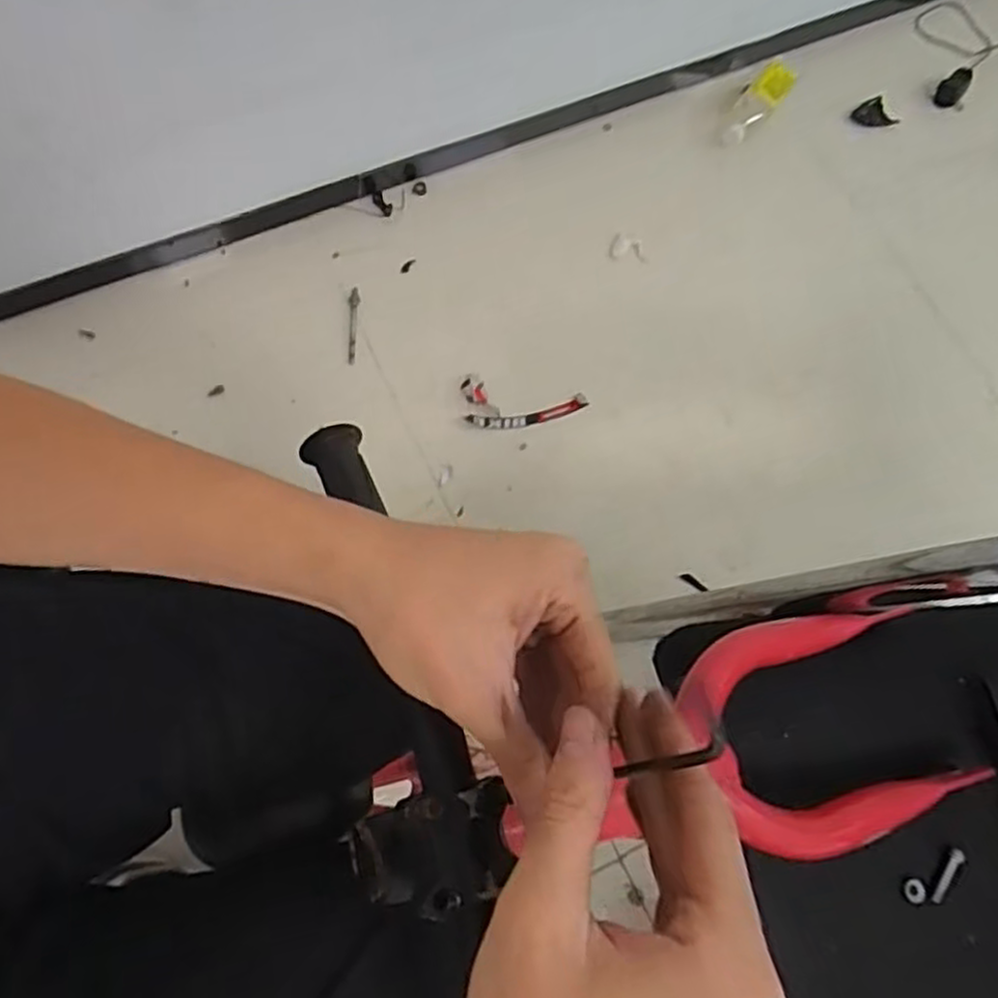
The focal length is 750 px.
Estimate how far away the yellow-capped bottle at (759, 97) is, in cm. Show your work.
Endpoints: (792, 69), (722, 141)
Actual size ≈ 15.7 cm
Size in the image = sqrt((792 - 722)^2 + (141 - 69)^2) = 100 px
Depth = focal length * actual size / size in the image = 750 * 15.7 / 100 = 117.8 cm
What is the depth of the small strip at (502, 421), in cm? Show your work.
Endpoints: (459, 387), (586, 408)
Actual size ≈ 17.5 cm
Size in the image = sqrt((586 - 459)^2 + (408 - 387)^2) = 129 px
Depth = focal length * actual size / size in the image = 750 * 17.5 / 129 = 101.7 cm
